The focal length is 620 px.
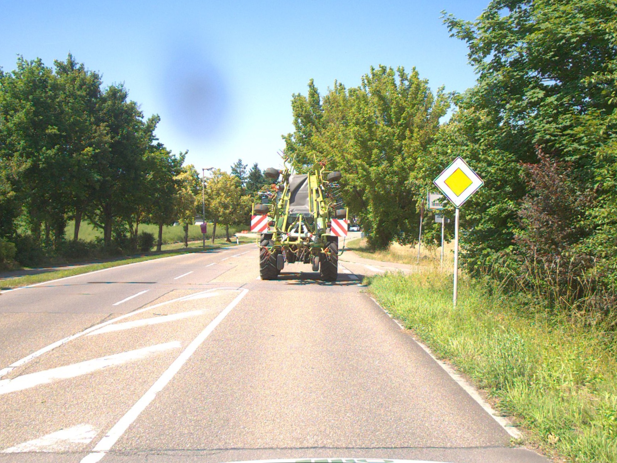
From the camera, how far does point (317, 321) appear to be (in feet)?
33.5

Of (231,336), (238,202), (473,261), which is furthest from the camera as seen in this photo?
(238,202)

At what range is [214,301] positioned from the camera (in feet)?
42.2

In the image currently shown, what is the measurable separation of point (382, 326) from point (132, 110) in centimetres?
3180

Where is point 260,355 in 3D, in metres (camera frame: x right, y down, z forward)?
(-0.59, 1.43, 7.56)

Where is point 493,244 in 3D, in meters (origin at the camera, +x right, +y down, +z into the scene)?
(3.67, 0.25, 12.37)

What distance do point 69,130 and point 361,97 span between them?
20472mm

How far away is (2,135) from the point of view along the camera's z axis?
3059 centimetres

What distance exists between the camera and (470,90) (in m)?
12.4

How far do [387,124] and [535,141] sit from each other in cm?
3687

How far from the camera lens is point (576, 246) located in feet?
27.7

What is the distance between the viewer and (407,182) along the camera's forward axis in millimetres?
37387

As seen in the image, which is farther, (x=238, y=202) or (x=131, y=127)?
(x=238, y=202)

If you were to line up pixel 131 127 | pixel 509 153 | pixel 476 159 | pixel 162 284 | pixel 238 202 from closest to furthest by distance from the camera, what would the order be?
pixel 509 153, pixel 476 159, pixel 162 284, pixel 131 127, pixel 238 202

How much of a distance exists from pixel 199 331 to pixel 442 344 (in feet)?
11.9

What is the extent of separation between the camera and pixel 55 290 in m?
15.1

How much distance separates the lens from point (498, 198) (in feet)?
39.7

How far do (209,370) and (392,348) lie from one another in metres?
2.44

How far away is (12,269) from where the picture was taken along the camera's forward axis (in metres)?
27.6

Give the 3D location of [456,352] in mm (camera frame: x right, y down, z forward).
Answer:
(1721, 1338, 7265)

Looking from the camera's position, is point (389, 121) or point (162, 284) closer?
point (162, 284)

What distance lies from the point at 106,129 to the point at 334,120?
1761 cm
